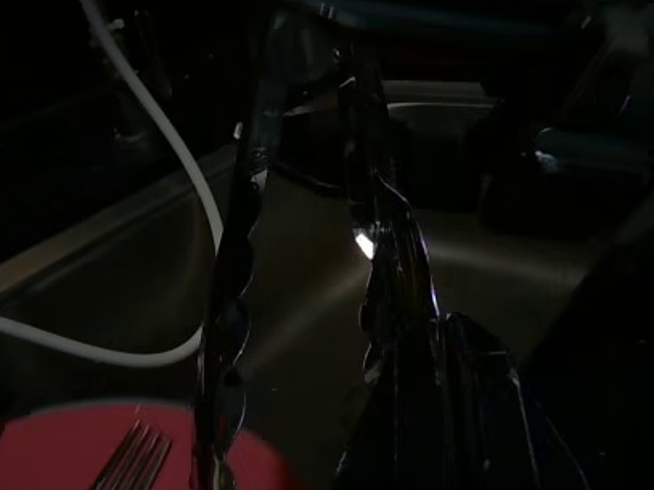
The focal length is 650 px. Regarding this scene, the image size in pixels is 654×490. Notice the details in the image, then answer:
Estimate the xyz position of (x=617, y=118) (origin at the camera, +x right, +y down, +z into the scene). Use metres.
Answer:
(0.066, -0.029, 0.140)

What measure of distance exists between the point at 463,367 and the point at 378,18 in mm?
67

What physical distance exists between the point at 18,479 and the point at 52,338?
264 millimetres

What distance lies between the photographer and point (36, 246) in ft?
1.66

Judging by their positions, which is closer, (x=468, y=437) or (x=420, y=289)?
(x=468, y=437)

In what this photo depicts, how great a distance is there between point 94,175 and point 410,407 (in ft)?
1.79

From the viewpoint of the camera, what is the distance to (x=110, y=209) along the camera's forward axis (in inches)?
21.50

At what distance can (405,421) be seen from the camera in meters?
0.08

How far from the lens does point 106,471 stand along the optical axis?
0.694 feet

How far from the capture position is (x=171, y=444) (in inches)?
8.50

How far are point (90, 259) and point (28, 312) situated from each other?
62 millimetres

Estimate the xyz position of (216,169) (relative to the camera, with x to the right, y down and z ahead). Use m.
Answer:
(-0.101, -0.068, 0.601)

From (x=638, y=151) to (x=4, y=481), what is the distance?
0.22 metres

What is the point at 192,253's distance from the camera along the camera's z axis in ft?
1.93

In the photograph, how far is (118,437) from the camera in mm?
219

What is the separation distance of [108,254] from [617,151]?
0.46 m

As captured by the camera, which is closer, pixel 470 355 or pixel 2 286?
pixel 470 355

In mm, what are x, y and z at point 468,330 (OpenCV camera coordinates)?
(21, 13, 95)

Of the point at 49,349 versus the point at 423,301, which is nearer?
the point at 423,301

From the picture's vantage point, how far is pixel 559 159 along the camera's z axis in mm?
139

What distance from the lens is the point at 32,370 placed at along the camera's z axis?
460 millimetres

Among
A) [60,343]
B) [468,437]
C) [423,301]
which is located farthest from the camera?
[60,343]

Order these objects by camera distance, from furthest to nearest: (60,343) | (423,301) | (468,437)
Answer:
(60,343) → (423,301) → (468,437)
